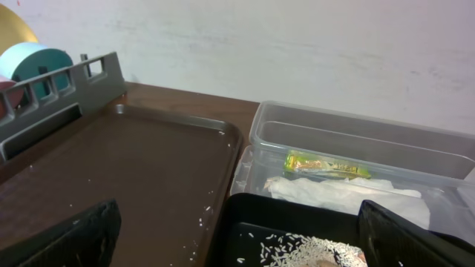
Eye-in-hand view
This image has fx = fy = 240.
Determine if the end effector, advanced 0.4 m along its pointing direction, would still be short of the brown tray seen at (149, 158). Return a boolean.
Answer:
False
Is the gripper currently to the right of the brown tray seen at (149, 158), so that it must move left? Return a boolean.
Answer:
True
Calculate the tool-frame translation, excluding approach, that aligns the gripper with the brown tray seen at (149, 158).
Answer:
Left 0.138 m; down 0.125 m
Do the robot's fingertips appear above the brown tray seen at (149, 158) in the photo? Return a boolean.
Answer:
False
